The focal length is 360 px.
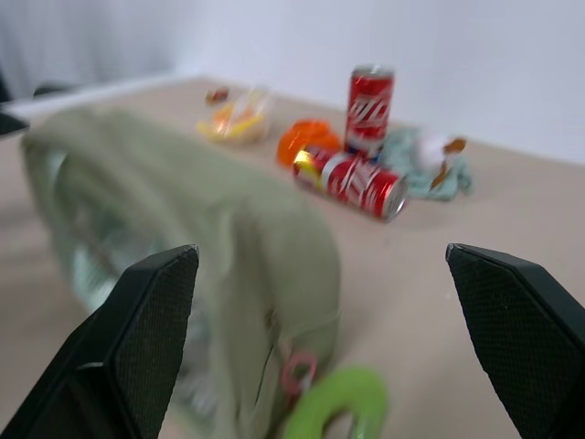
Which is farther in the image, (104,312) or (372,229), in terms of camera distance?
(372,229)

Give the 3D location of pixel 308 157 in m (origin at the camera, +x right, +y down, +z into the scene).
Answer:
(0.026, -0.077, 0.464)

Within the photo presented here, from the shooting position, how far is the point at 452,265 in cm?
10.2

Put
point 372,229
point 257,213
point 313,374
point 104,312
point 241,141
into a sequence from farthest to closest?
point 241,141
point 372,229
point 313,374
point 257,213
point 104,312

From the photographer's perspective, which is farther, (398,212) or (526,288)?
(398,212)

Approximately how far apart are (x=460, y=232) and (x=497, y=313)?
0.358 meters

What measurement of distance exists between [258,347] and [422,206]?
337 mm

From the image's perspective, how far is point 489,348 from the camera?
8.2cm

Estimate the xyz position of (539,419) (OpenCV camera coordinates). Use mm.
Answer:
(46, 37, 66)

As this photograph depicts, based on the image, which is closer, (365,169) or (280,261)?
(280,261)

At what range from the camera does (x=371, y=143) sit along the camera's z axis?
0.477 metres

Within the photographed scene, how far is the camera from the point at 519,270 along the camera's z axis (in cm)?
7.5

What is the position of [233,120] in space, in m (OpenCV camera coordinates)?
(-0.085, -0.154, 0.568)

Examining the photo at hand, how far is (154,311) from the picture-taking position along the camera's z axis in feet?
0.234

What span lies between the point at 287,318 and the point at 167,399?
0.124 metres

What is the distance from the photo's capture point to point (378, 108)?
455 mm

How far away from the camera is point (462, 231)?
0.407 m

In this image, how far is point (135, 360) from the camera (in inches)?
2.47

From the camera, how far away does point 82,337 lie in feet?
0.198

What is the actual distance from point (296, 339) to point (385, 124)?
35.4cm

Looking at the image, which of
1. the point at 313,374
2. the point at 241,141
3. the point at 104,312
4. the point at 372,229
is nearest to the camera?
the point at 104,312

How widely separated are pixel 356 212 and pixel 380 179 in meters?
0.051

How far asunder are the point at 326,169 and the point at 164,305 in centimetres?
38.4
